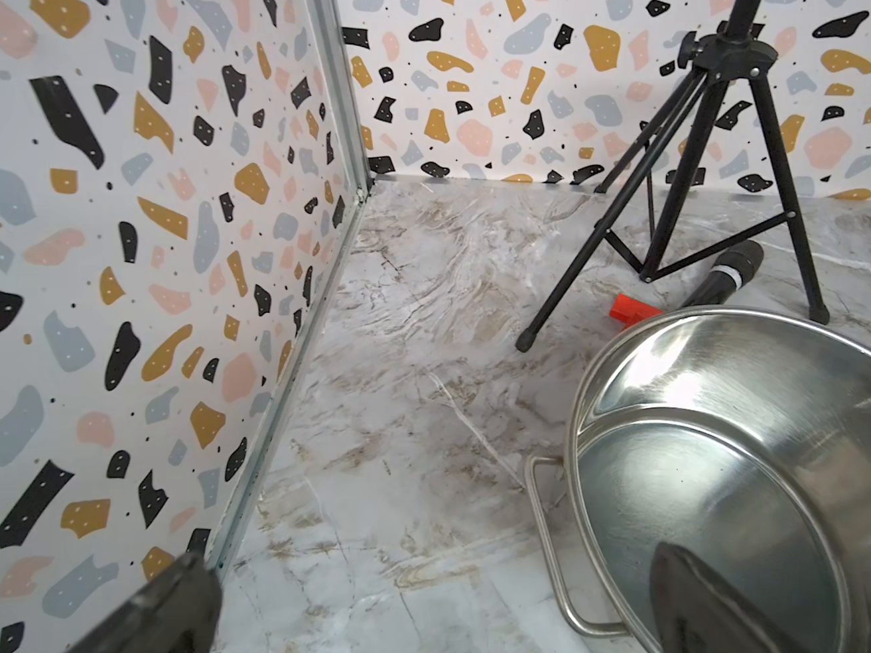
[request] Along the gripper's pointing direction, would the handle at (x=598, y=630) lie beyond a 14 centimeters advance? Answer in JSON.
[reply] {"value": false}
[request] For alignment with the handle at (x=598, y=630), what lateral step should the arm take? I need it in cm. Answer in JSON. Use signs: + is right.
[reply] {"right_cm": 8.9}
